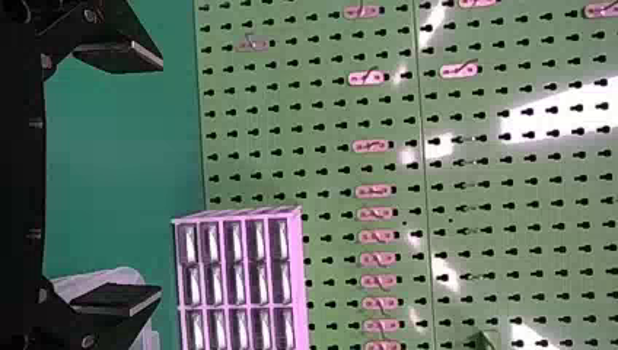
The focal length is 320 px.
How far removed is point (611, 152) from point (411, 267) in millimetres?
484

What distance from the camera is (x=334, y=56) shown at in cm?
70.2

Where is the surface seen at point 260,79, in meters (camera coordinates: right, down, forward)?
(-0.110, -0.223, 0.716)

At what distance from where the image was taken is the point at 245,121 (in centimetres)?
72.0

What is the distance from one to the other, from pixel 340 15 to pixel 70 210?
2.075ft

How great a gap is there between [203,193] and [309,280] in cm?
31.6

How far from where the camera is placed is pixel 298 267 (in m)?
0.626

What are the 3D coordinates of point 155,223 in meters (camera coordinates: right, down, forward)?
(-0.258, 0.079, 0.528)

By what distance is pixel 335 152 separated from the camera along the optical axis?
2.309 ft

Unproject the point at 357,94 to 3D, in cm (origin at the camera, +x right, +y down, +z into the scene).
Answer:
(11.0, -18.5, 69.9)

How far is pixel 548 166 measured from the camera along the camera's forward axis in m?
0.667

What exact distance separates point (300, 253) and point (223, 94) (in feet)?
1.312

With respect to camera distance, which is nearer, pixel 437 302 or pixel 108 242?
pixel 108 242

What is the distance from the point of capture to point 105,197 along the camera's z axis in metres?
0.421

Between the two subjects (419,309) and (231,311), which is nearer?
(231,311)

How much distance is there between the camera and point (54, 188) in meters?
0.346

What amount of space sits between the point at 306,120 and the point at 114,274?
0.535 m

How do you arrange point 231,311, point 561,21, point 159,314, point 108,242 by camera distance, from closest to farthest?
point 108,242, point 159,314, point 231,311, point 561,21

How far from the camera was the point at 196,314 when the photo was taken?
574 mm

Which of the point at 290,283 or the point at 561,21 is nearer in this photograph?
the point at 290,283

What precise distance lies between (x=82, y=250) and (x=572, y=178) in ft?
2.911

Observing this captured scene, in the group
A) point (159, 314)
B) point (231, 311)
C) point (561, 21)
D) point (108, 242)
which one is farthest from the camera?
point (561, 21)

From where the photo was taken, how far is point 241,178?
28.45 inches
